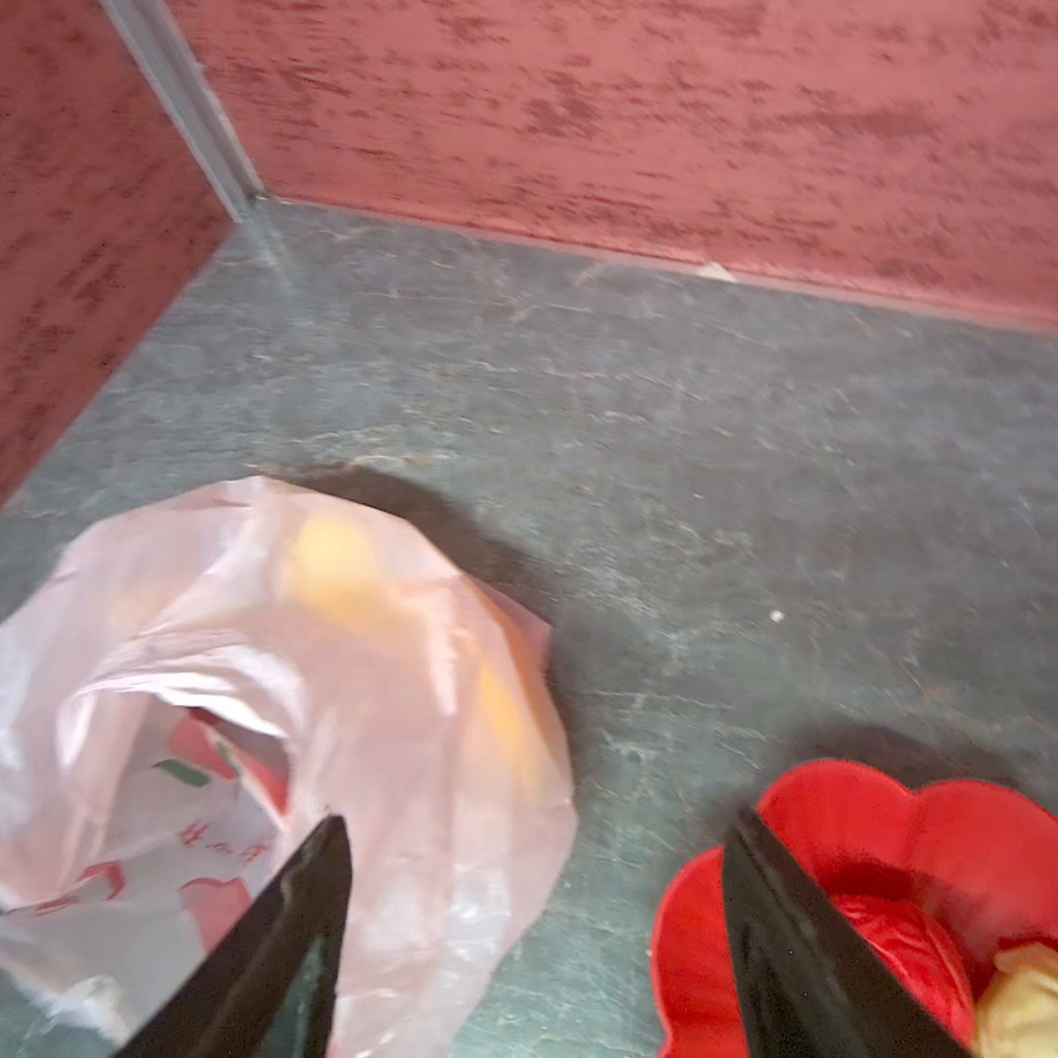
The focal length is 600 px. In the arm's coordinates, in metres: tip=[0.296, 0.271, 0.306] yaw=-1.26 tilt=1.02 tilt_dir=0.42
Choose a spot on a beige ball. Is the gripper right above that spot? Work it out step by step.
Beige ball: pixel (1050, 1008)
Spot straight below the gripper: (611, 887)
Error right in the image ≈ 0.184 m
Error up in the image ≈ -0.043 m
Image right, in the arm's axes = (cos(yaw), sin(yaw)) = (cos(-1.26), sin(-1.26)) = (0.306, -0.952)
Image up, in the arm's axes = (-sin(yaw), cos(yaw)) = (0.952, 0.306)
Move = error right · image right + error up · image up = 0.184 · (0.306, -0.952) + (-0.043) · (0.952, 0.306) = (0.015, -0.188) m
New position = tip + move = (0.296, 0.271) + (0.015, -0.188) = (0.311, 0.083) m
Distance to move = √(0.015² + (-0.188)²) = 0.189 m
Lined up (within 0.02 m)? 0.189 ≥ 0.02, so no
